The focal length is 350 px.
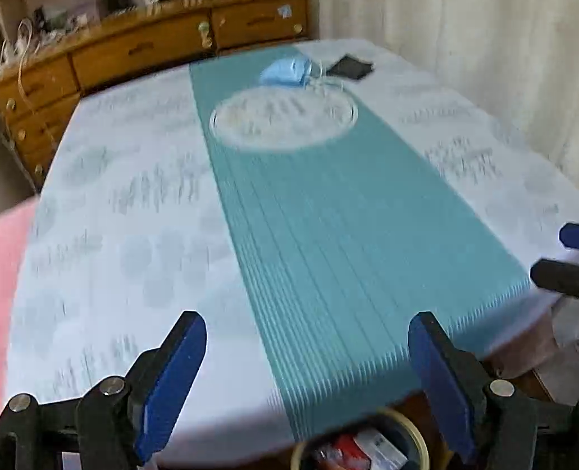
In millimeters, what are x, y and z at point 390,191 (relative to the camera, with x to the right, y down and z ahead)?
(101, -44, 336)

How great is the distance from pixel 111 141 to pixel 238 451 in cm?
43.6

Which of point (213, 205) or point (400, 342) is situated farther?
point (213, 205)

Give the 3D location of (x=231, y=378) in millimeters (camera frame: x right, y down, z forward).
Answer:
(-40, 98, 219)

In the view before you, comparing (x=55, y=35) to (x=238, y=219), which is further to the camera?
(x=55, y=35)

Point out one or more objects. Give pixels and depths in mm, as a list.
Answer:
- table [136,209]: 344 mm
- crumpled blue face mask [286,71]: 513 mm
- round bin [361,467]: 574 mm

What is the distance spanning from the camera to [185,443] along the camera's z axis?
7.96 inches

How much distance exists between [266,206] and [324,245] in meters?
0.07

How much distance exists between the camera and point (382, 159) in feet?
1.22

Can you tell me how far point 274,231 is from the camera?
1.013 feet

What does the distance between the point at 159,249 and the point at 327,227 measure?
0.509ft

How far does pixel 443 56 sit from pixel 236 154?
1.502 ft

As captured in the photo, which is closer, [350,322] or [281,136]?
[350,322]

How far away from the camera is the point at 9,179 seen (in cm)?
101.3

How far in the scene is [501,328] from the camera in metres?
0.29

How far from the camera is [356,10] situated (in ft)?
2.57

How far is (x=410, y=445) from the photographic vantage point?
0.54m

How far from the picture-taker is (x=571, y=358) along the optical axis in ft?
1.82
